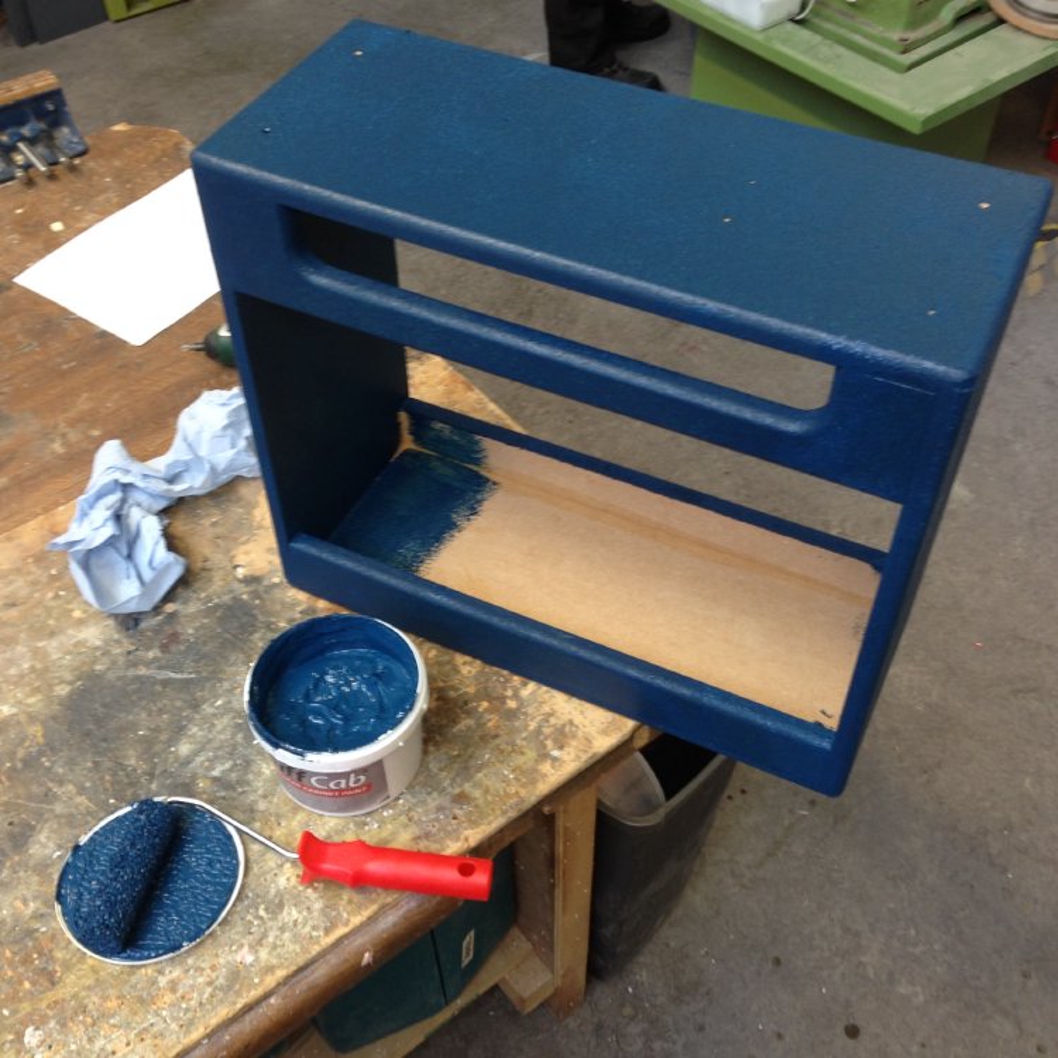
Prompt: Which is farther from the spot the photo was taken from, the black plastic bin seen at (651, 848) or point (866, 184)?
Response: black plastic bin seen at (651, 848)

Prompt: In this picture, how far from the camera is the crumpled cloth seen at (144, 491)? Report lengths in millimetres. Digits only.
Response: 1279

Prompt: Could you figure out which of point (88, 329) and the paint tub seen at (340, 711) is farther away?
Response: point (88, 329)

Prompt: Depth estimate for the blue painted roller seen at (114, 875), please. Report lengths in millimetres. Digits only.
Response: 1077

